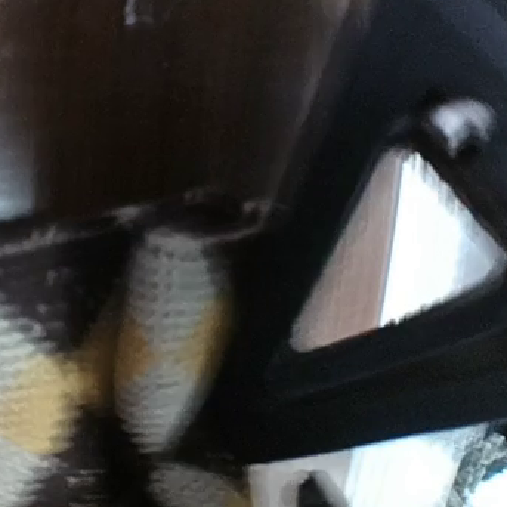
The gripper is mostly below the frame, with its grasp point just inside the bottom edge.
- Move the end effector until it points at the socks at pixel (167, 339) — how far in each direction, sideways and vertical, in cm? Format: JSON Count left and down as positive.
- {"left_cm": 1.0, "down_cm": -4.7}
